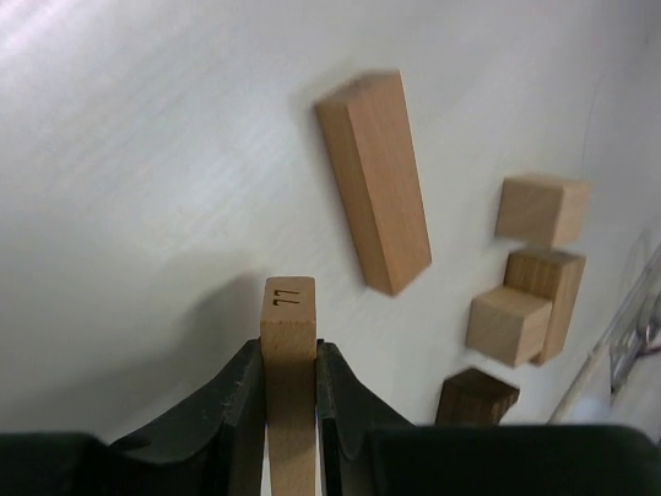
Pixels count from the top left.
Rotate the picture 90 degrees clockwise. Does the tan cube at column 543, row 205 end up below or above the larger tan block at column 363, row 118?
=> below
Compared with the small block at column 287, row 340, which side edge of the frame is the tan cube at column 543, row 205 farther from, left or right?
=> left
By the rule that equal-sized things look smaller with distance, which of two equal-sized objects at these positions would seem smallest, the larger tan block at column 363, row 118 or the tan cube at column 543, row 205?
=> the tan cube
